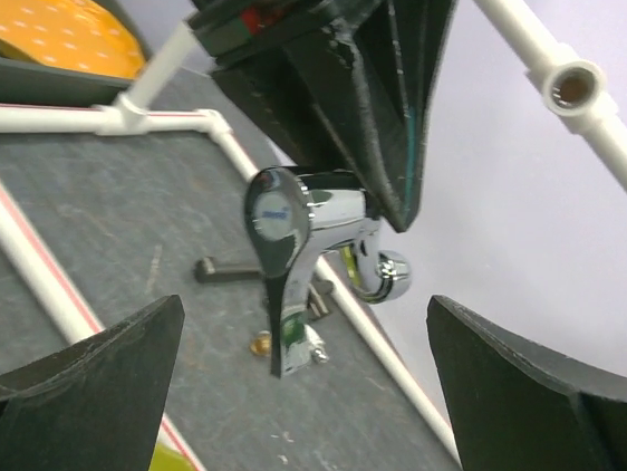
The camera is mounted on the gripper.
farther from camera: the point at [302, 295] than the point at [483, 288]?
No
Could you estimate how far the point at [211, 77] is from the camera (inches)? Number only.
6.0
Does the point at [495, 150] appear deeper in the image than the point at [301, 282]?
Yes
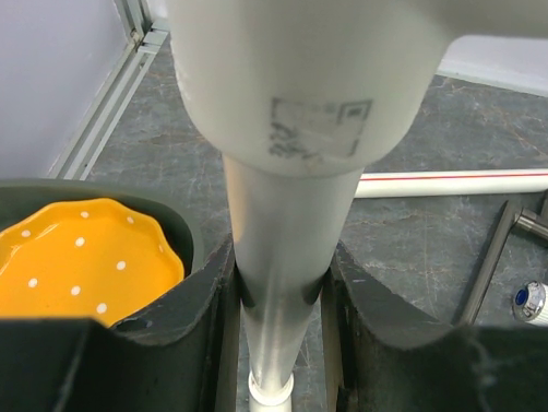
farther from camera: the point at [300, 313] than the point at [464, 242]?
No
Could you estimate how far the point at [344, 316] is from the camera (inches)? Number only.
3.5
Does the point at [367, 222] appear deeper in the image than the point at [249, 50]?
Yes
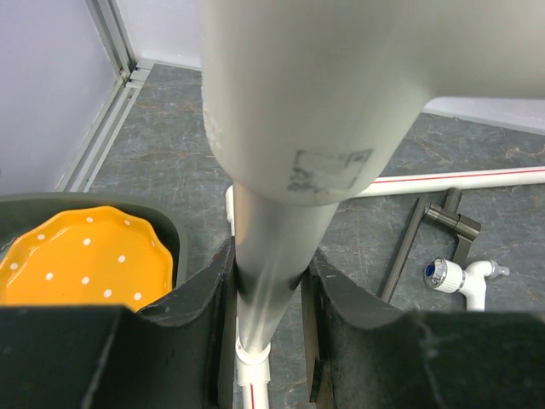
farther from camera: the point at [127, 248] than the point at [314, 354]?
Yes
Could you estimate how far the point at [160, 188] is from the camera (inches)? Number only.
17.7
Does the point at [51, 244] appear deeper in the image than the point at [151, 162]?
No
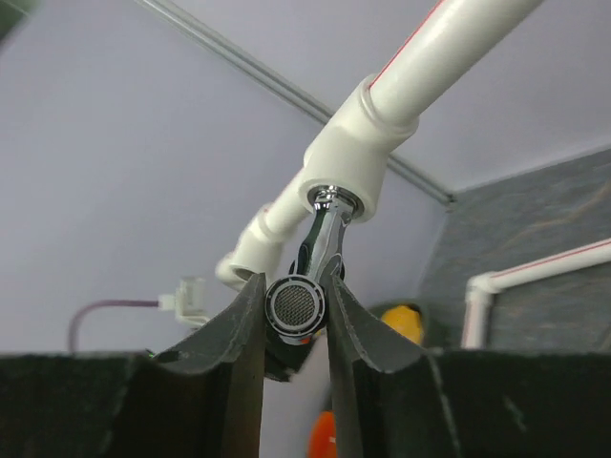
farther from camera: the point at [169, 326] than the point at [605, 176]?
Yes
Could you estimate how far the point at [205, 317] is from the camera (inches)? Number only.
15.1
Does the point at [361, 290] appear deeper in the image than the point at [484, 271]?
Yes
